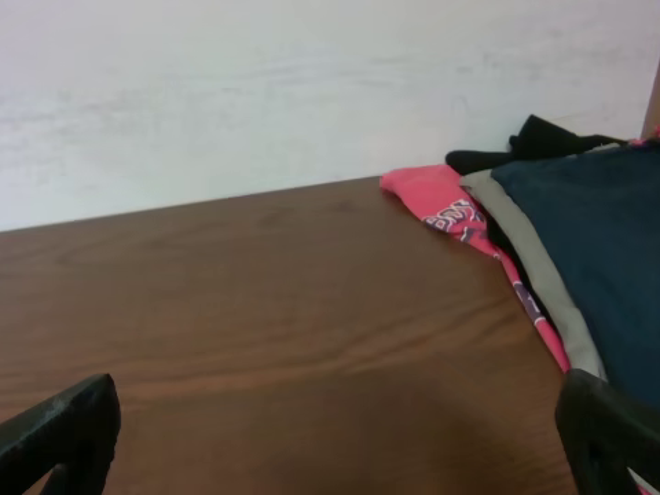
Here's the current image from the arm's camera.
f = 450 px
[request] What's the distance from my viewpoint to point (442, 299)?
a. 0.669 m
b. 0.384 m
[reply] b
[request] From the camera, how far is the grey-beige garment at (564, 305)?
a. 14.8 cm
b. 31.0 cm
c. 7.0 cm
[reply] b
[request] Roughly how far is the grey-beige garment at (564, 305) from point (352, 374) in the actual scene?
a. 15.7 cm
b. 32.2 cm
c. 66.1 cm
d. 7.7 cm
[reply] a
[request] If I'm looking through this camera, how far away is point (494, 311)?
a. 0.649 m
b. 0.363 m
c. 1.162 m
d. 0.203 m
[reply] b
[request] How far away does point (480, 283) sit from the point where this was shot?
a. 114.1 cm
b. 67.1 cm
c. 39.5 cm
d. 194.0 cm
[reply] c
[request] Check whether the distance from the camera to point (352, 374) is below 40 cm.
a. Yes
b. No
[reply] a
